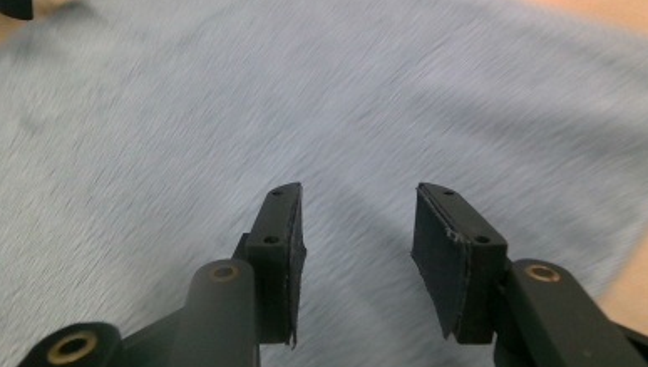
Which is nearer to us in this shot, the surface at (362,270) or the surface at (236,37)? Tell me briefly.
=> The surface at (362,270) is nearer.
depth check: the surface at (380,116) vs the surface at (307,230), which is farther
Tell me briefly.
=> The surface at (380,116), I'd say.
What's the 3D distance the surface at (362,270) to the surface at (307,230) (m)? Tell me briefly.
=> Around 0.027m, point to point.
